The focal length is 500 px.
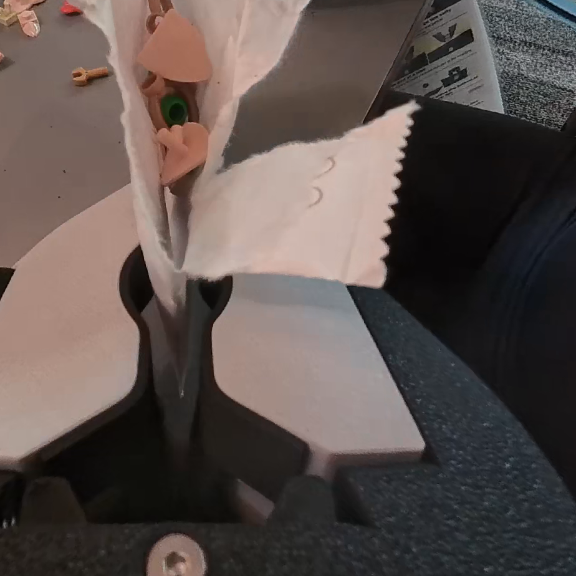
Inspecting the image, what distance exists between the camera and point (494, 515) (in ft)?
0.223

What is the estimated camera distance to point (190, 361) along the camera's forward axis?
0.457ft

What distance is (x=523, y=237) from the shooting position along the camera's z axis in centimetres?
30.2

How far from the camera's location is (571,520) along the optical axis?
0.227 feet

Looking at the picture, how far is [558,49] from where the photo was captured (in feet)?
4.370

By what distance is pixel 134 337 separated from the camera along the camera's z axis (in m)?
0.079

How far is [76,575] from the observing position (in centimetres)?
5.0

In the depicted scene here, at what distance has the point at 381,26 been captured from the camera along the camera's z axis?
0.215 metres

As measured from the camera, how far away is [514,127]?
35.0 cm
